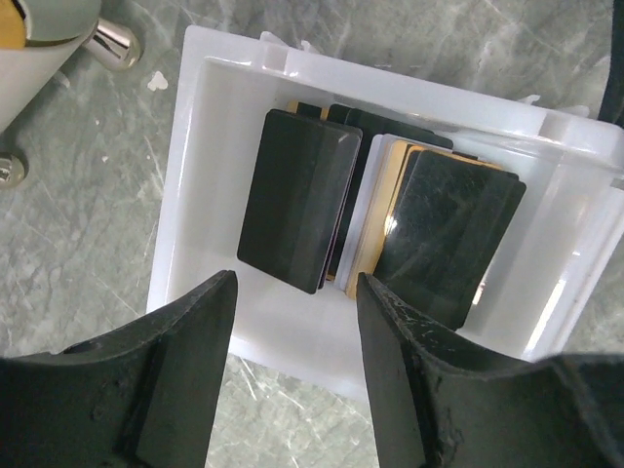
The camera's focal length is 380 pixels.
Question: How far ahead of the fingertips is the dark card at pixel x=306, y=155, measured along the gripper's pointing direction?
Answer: 6.1 cm

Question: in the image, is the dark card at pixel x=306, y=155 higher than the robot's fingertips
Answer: yes

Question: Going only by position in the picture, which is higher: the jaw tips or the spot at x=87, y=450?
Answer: the jaw tips

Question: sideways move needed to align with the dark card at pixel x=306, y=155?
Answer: left 0.4 cm

